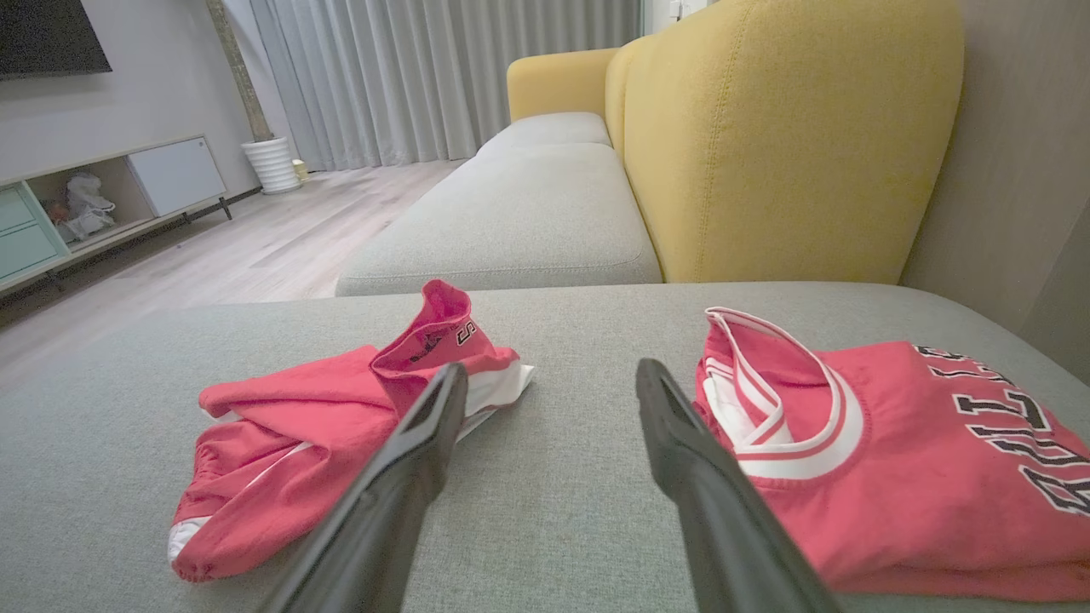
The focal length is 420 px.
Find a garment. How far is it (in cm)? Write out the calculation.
Position in the image: (289, 426)
Edges: (175, 514), (471, 319)
Apparent size = sqrt((471 - 175)^2 + (514 - 319)^2) = 354 px
Physical size ≈ 20.2 cm
Distance from the camera = focal length * physical size / apparent size = 420 * 20.2 / 354 = 24.0 cm
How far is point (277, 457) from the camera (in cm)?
24.5
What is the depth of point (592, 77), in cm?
249.2
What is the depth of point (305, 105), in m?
3.56
